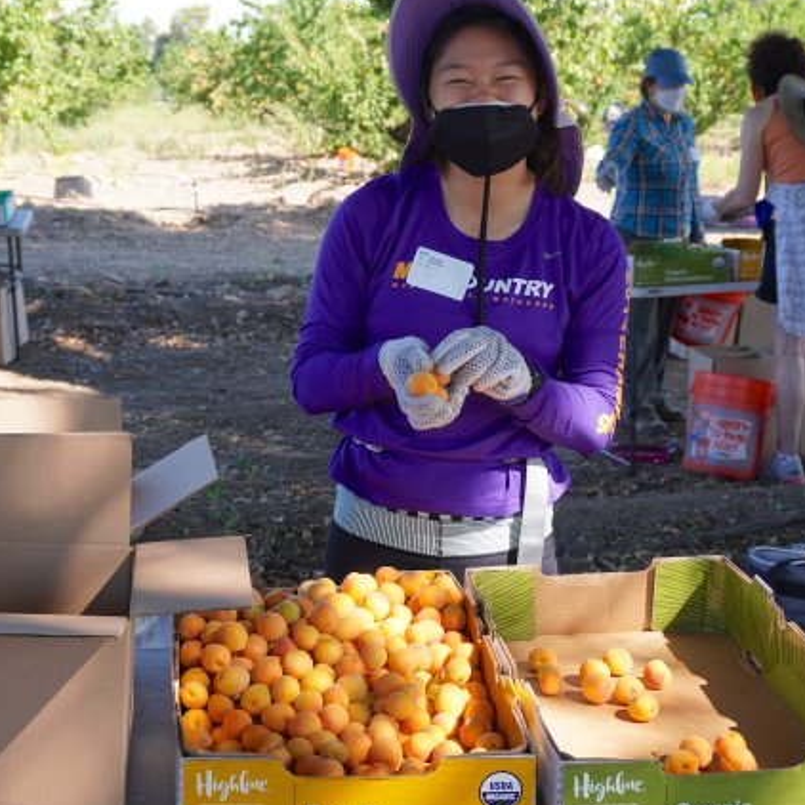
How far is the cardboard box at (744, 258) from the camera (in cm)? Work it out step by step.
Edge pixels: (742, 235), (742, 281)
True size: about 22.9 cm
Size in the image = 281 - 235 = 46 px
Focal length: about 1350 px
Distance from the camera = focal length * true size / size in the image = 1350 * 22.9 / 46 = 672.1 cm
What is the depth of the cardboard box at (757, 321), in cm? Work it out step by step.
Edge pixels: (755, 295), (742, 345)
True size: about 31.0 cm
Size in the image = sqrt((755 - 742)^2 + (345 - 295)^2) = 52 px
Distance from the camera = focal length * true size / size in the image = 1350 * 31.0 / 52 = 804.8 cm
